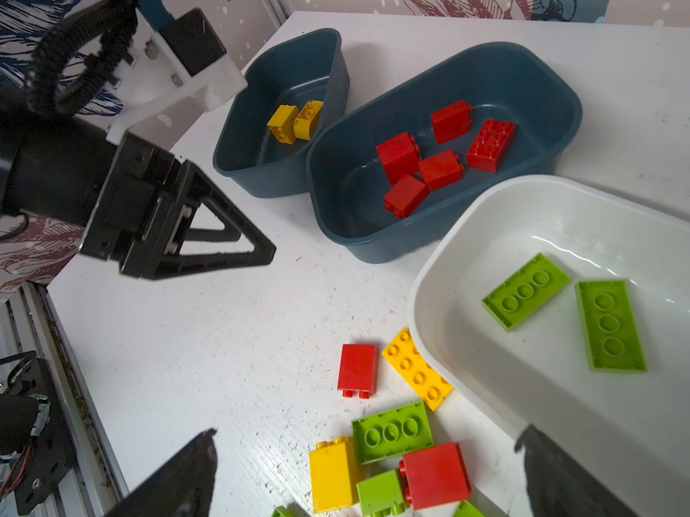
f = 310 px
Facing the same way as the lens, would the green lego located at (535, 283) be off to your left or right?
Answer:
Right.
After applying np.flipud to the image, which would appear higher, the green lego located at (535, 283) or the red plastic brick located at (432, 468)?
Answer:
The red plastic brick.
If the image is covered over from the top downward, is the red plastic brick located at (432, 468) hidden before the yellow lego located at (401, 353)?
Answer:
No.
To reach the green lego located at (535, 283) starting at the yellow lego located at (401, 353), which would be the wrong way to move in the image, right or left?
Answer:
Left.
